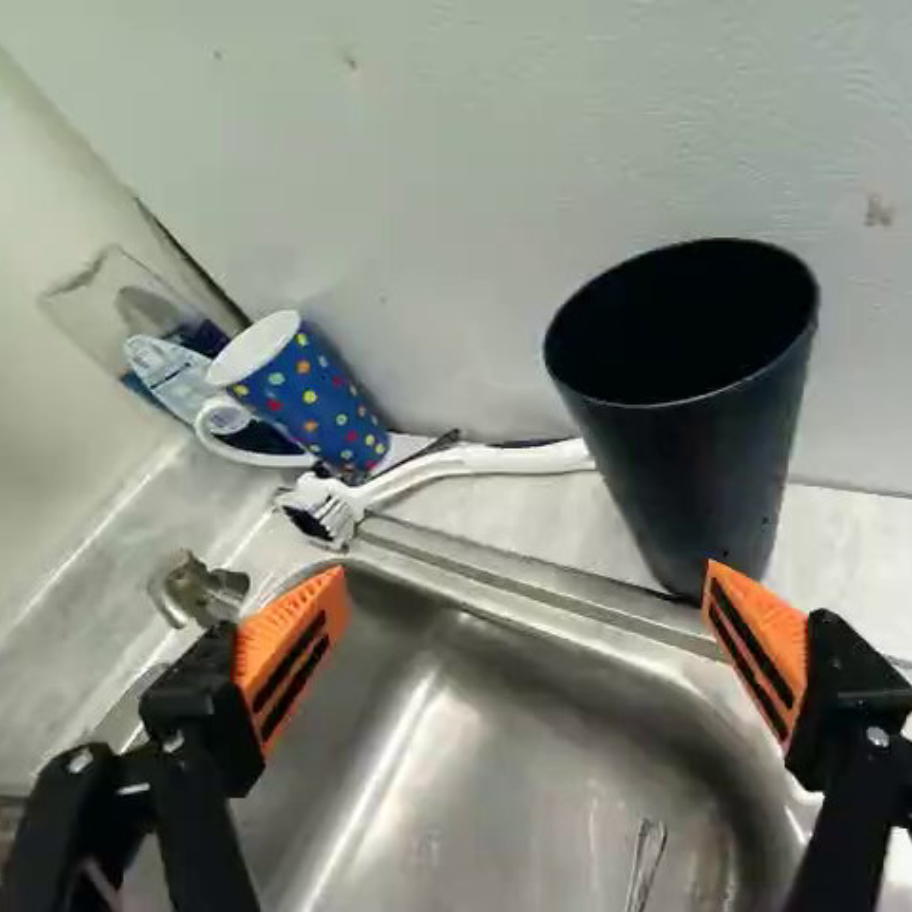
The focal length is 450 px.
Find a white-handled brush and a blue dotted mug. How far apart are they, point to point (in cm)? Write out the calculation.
White-handled brush: at (466, 464), depth: about 37.3 cm
Blue dotted mug: at (310, 398), depth: about 37.4 cm
Gap across the image: about 14.0 cm
Depth gap = 37.4 - 37.3 = 0.1 cm
Distance = sqrt(gap across the image^2 + depth gap^2) = sqrt(14.0^2 + 0.1^2) = 14.0 cm
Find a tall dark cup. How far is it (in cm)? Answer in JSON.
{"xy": [703, 437], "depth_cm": 14.5}
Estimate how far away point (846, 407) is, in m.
0.225
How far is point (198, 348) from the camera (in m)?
0.381
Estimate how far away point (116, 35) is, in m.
0.237
